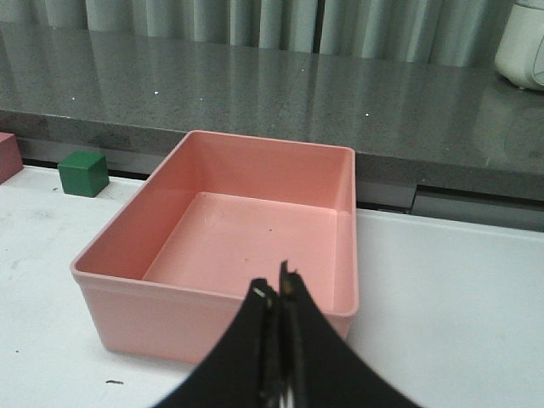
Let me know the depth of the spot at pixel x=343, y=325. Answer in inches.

13 inches

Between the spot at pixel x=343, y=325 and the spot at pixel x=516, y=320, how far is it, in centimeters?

25 centimeters

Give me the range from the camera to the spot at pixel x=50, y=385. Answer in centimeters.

37 centimeters

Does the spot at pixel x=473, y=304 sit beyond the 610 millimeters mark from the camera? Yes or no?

no

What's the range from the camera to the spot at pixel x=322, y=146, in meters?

0.58 meters

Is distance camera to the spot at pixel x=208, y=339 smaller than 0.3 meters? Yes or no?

no

